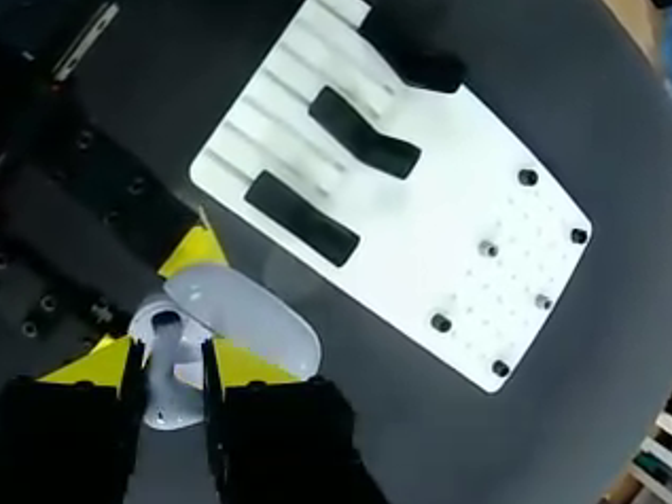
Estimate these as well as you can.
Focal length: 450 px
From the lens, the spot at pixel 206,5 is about 23.6 centimetres away.
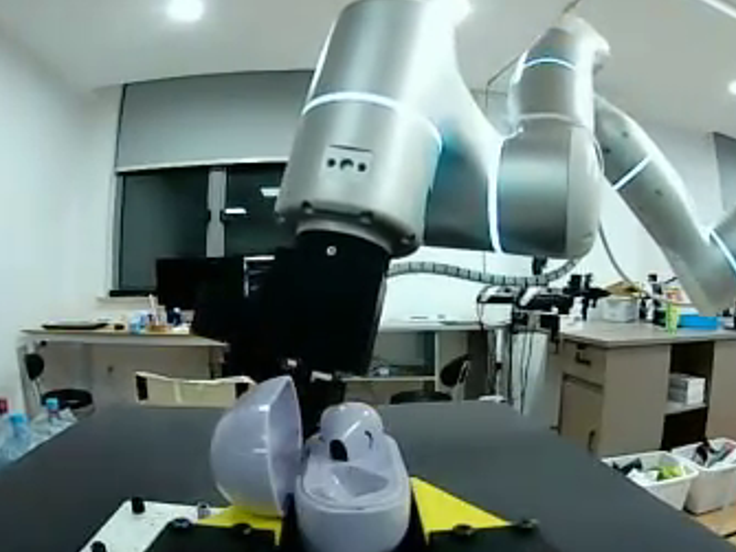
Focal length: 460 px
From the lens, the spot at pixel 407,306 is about 296.4 centimetres away.
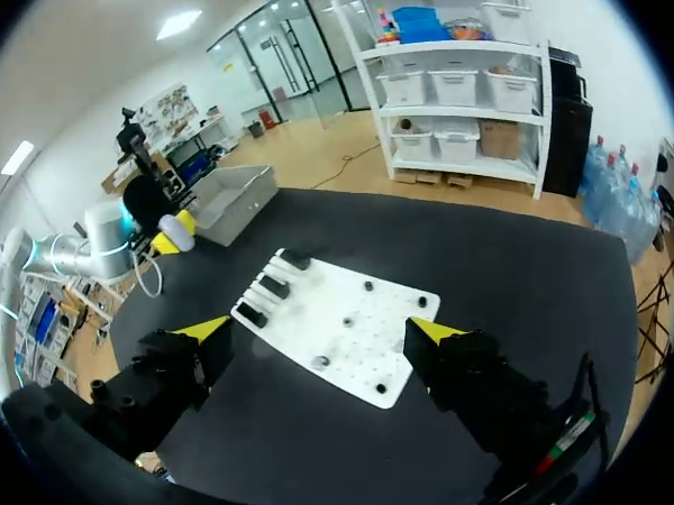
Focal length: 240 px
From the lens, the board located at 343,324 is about 30.8 centimetres away.
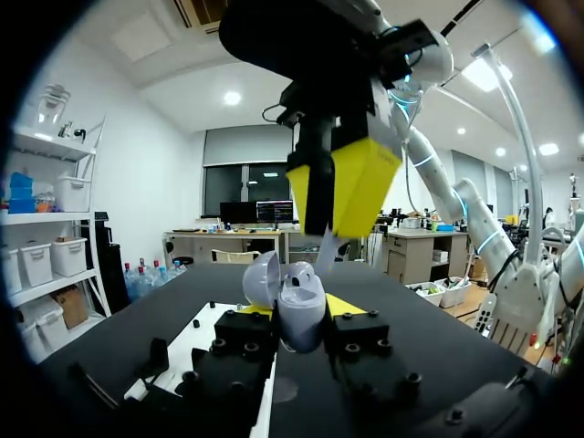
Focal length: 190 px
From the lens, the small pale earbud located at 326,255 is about 8.6 centimetres away.
